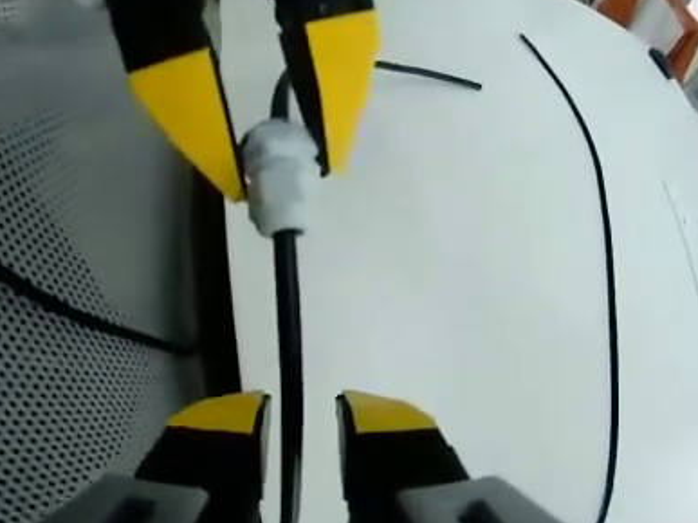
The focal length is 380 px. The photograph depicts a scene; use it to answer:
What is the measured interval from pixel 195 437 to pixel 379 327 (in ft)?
0.48

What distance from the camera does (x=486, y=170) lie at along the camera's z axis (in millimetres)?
278

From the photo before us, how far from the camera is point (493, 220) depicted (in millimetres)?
264

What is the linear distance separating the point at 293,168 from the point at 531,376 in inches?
8.70

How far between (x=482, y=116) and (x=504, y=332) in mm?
184

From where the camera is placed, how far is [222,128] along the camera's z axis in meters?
0.09

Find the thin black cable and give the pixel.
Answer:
(287, 314)

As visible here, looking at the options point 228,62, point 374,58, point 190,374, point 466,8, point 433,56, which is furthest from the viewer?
point 466,8

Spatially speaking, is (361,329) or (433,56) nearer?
(361,329)

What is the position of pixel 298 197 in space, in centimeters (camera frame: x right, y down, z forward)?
(-1.3, -1.7, 9.7)

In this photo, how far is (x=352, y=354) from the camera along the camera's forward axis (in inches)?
8.01

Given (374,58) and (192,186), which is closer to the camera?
(374,58)

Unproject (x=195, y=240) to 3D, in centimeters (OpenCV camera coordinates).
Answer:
(-8.8, -1.1, 20.5)

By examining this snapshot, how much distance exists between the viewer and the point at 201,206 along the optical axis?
211mm

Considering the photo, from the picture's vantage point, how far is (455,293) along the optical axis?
0.769ft

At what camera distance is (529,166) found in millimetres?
298

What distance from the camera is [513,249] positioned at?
0.855ft

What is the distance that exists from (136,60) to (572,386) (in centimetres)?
31.2
